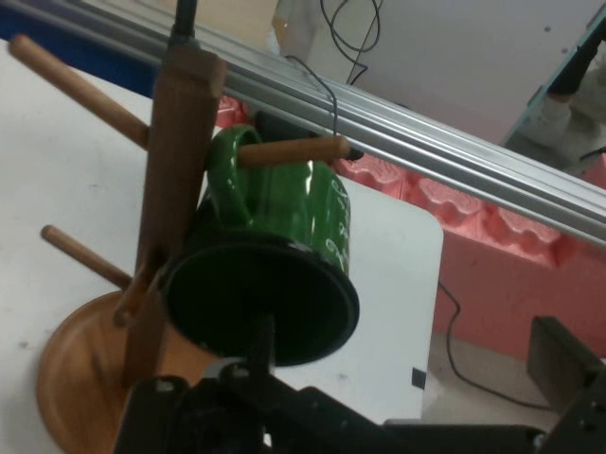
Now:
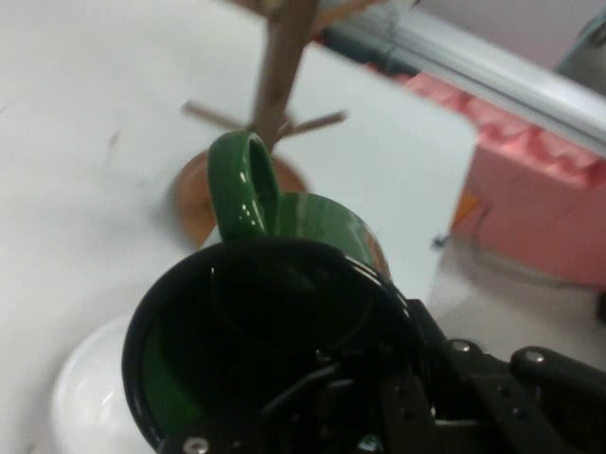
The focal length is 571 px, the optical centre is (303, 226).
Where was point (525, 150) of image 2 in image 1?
[483, 229]
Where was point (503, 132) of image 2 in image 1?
[457, 212]
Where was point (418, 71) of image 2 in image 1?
[360, 155]
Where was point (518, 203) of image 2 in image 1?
[480, 285]
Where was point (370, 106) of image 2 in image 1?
hidden
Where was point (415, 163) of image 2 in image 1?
[378, 270]
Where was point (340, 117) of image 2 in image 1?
hidden
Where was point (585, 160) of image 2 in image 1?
[547, 236]
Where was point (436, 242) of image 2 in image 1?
[419, 372]
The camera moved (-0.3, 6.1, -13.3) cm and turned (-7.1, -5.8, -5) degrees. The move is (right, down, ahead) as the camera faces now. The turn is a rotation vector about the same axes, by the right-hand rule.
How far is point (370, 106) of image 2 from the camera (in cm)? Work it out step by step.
In image 1: hidden, so can't triangulate
Estimated depth: about 73.8 cm
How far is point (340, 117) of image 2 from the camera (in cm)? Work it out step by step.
In image 1: hidden, so can't triangulate
Estimated depth: about 46.9 cm
